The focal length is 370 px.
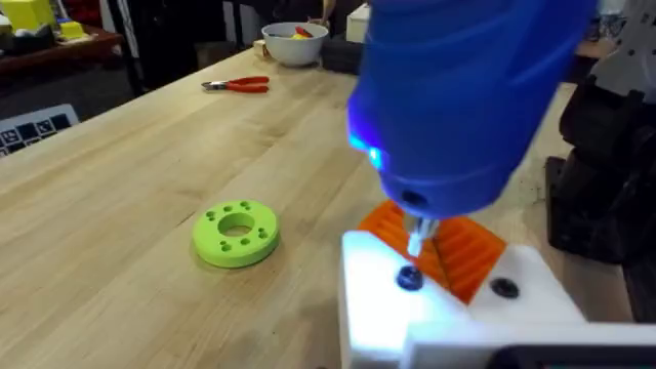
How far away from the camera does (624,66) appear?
0.352 metres

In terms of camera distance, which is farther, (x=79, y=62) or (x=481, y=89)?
(x=79, y=62)

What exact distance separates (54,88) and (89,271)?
3.342 metres

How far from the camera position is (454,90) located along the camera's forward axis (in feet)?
0.249

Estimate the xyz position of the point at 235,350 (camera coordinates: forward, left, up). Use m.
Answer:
(0.303, 0.073, -0.131)

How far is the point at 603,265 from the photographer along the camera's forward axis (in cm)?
39.1

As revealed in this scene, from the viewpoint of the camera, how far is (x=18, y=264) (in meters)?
0.367

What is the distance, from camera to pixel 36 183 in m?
0.474

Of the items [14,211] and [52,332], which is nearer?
[52,332]

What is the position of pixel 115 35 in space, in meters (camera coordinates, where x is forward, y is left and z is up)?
(1.410, 0.792, 0.578)

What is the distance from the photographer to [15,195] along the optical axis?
0.455 m

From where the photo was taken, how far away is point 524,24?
69 millimetres

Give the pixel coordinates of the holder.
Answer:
(440,306)

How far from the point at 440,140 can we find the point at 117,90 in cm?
340.7

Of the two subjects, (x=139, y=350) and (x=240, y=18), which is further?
(x=240, y=18)

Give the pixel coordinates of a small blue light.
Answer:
(371,155)

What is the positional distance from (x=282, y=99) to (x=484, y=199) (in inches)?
25.51

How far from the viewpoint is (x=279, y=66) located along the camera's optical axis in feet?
2.854

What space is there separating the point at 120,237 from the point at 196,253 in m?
0.090
